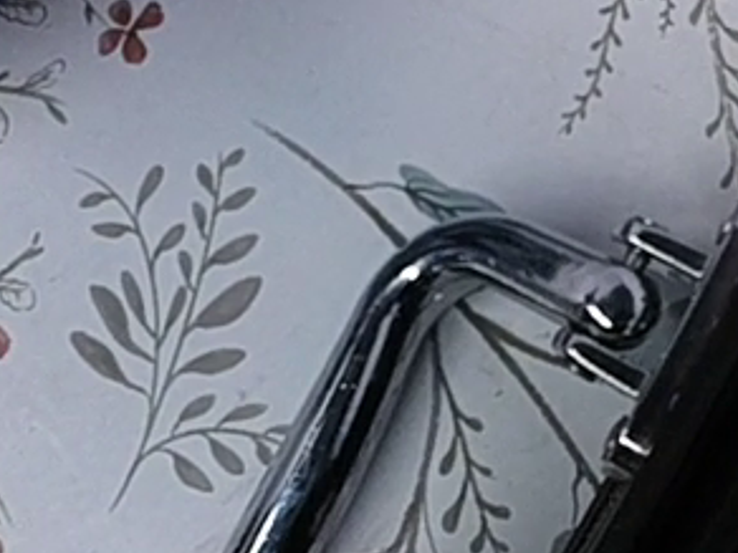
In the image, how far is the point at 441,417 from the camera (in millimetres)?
119

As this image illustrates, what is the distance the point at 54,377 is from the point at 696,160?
0.340ft

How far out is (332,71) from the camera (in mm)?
129

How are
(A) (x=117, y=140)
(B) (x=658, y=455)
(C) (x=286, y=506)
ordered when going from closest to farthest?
(B) (x=658, y=455)
(C) (x=286, y=506)
(A) (x=117, y=140)

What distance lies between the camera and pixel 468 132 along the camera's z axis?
12.4 cm

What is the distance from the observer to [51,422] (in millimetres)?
130

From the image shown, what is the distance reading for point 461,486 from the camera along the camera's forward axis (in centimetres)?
11.7

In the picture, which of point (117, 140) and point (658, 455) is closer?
point (658, 455)

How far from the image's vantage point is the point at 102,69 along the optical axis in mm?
137

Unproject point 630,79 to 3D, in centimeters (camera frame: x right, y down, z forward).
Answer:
(3.8, -2.9, 12.1)

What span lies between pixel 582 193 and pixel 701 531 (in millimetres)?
56

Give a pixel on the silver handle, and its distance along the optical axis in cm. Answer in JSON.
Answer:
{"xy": [312, 483], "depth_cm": 11.3}

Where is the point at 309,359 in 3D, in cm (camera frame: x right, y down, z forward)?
(-0.9, 1.2, 12.4)

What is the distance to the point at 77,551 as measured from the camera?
12.6cm

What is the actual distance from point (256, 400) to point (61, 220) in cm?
4.4

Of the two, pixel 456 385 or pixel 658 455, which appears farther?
pixel 456 385

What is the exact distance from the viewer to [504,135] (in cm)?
12.3

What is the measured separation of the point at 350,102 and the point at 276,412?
0.154 ft
